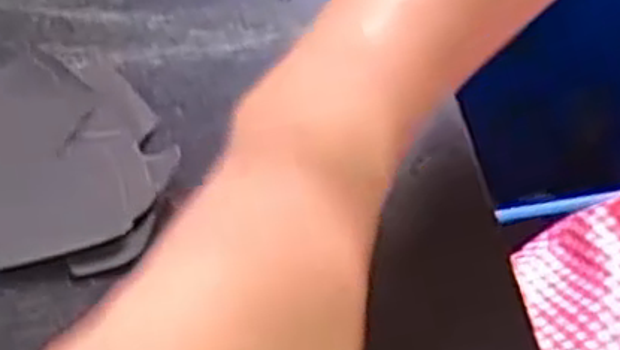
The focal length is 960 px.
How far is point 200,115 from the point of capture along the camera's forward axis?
370 mm

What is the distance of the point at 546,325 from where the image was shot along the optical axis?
1.454ft

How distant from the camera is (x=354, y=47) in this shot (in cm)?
25.8

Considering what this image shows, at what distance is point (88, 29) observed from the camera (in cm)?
39.3

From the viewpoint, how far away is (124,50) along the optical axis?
385 millimetres

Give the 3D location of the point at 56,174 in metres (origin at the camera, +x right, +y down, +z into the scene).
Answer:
(-0.093, 0.000, 0.349)

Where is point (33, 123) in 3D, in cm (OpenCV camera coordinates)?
(-10.6, -2.0, 36.3)

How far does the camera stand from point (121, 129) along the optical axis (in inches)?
14.19

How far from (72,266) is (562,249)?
0.817ft

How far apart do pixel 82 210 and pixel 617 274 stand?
9.66 inches

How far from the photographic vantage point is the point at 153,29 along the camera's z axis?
1.289 ft

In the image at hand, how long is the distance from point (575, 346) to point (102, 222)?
0.214 m

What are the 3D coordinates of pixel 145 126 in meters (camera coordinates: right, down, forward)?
(-0.063, -0.019, 0.363)

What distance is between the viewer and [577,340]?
0.429 metres

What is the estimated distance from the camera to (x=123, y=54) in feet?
1.257
